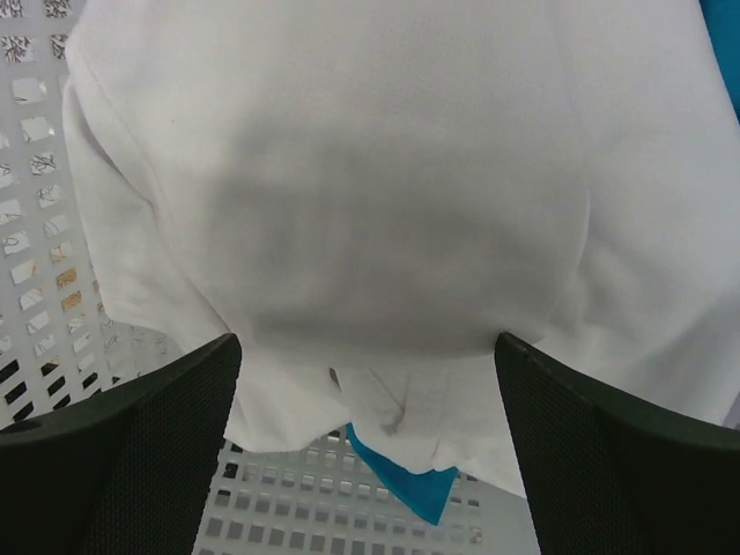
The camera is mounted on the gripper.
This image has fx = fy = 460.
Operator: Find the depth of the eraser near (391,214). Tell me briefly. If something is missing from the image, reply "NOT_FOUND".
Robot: NOT_FOUND
Operator: is there a white t-shirt here
Robot: yes
Operator: Tell me the distance between the camera and pixel (482,356). Tell me briefly.
Robot: Approximately 16.3 centimeters.
